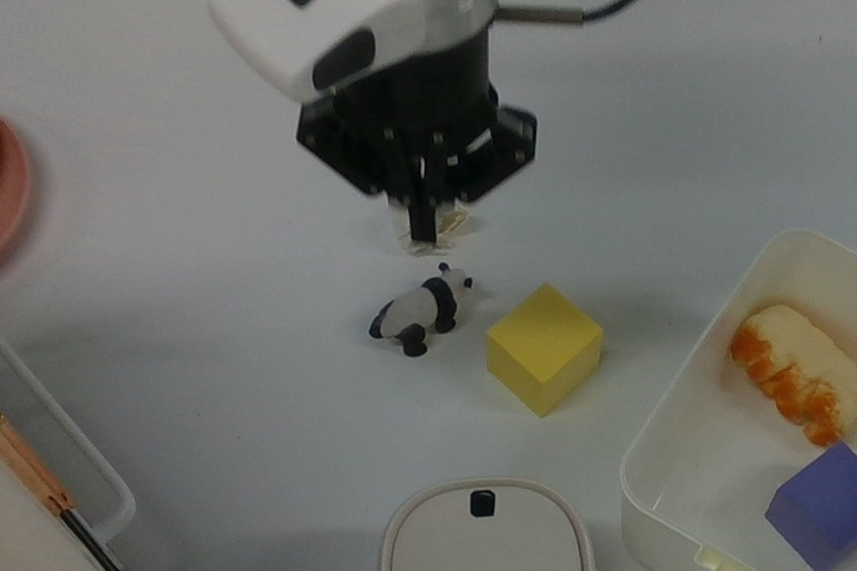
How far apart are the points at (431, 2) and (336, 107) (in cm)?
12.1
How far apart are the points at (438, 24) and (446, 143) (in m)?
0.102
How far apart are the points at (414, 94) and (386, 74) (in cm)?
1.7
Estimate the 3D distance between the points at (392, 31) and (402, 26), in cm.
0.5
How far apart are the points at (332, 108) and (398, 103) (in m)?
0.068
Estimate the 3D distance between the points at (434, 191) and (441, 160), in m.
0.032
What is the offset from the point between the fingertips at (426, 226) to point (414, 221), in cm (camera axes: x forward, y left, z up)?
-2.1, 0.5, 0.0
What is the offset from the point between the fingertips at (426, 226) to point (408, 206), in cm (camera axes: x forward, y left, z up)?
-3.4, 0.6, 0.6
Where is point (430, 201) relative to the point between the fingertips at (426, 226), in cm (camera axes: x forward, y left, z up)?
-4.0, -0.6, 0.8
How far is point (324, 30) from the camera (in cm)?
49.5
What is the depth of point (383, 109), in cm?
57.4
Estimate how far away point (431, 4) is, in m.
0.510
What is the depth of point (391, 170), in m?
0.642
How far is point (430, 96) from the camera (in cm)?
56.6
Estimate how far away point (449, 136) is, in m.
0.617
